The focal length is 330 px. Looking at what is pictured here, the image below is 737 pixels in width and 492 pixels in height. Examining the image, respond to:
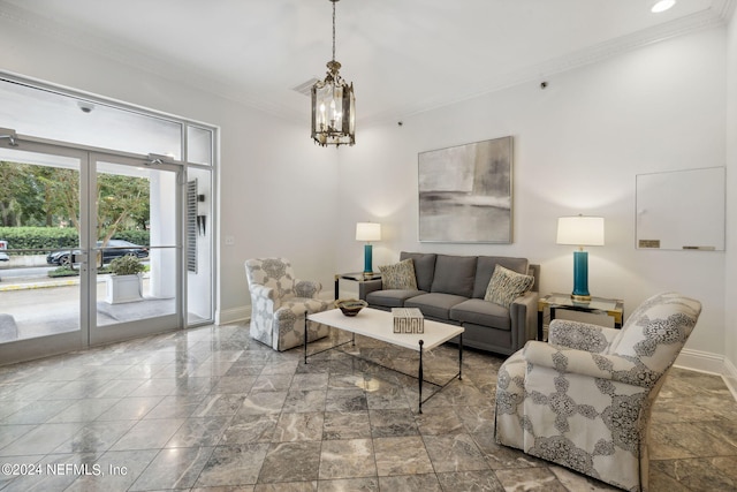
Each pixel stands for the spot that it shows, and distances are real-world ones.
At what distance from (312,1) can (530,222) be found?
3176 mm

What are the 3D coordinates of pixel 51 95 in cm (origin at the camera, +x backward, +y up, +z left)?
(-323, 149, 313)

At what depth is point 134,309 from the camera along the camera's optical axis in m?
3.87

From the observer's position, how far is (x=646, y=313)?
5.30 feet

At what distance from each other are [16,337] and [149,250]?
1364 mm

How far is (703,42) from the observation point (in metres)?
2.91

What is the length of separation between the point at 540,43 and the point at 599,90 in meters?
0.80

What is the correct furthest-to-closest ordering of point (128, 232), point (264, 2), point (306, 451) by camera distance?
point (128, 232)
point (264, 2)
point (306, 451)

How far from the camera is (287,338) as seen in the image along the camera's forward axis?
3467 mm

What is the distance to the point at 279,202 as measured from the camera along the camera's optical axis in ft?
16.6

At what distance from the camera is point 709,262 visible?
2.90 meters

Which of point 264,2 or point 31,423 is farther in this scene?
point 264,2

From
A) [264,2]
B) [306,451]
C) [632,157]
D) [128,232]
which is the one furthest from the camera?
[128,232]

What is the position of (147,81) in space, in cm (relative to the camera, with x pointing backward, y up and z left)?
(-370, 186, 249)

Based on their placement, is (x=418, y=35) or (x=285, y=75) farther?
(x=285, y=75)

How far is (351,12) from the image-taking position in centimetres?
281

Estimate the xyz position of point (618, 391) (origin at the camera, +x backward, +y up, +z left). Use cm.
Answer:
(-156, -69, -120)

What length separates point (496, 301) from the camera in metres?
3.48

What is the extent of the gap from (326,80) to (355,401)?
8.05 ft

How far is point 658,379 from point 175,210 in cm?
476

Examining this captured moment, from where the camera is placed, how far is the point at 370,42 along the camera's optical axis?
10.7 ft

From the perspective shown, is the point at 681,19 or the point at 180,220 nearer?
the point at 681,19

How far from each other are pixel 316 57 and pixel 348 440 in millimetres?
3625
